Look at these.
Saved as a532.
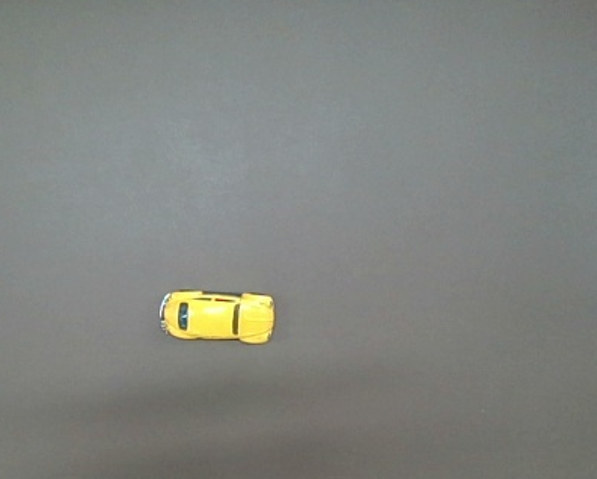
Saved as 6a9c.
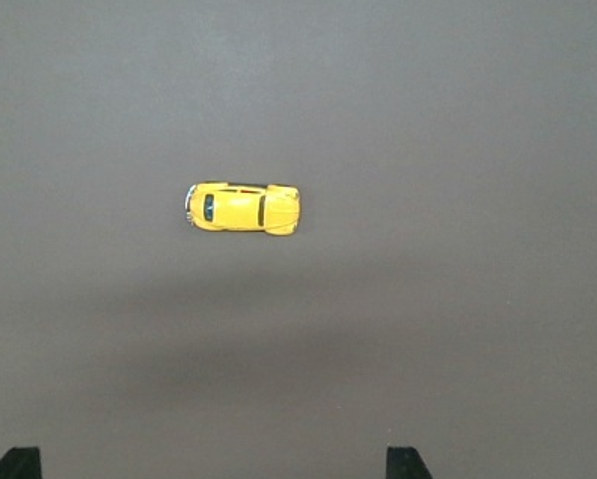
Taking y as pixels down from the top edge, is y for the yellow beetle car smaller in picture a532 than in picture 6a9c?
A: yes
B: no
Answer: B
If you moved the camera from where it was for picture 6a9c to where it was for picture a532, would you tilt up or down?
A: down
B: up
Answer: B
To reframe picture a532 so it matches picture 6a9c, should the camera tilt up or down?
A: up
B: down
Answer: B
